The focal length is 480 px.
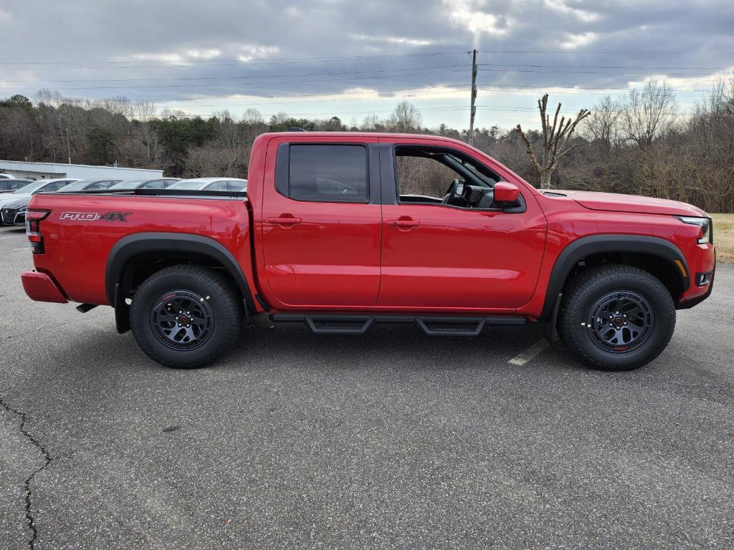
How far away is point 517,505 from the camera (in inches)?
92.0

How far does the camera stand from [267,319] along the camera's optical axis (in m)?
5.50

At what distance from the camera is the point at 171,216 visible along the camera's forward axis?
3.79 meters

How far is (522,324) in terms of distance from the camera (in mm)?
3992

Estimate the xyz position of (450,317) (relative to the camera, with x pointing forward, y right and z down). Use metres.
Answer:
(4.00, 0.69, 0.35)

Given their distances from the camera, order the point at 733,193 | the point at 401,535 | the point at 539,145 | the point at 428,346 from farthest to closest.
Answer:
the point at 539,145 → the point at 733,193 → the point at 428,346 → the point at 401,535

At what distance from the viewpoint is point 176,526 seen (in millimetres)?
2195

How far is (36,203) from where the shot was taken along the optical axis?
12.9 ft

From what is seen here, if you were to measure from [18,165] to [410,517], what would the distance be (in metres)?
69.6

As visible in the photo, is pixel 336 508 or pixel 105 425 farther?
pixel 105 425

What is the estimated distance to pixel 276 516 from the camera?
2254 millimetres

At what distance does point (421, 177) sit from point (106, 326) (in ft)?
17.7

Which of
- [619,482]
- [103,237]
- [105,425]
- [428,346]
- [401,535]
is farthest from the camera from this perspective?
[428,346]

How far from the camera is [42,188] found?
1553 cm

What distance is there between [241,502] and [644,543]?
6.01ft

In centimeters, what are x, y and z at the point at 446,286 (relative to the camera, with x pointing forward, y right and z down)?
(387, 64, 9)

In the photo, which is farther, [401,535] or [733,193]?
[733,193]

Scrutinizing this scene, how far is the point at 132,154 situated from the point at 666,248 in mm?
81421

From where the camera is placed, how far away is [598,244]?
3789 millimetres

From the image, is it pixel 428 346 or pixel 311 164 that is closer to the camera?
pixel 311 164

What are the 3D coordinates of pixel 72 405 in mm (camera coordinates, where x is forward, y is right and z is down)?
(3373, -2055, 914)

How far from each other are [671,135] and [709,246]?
3204cm

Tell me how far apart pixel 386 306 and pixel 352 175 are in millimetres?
1097
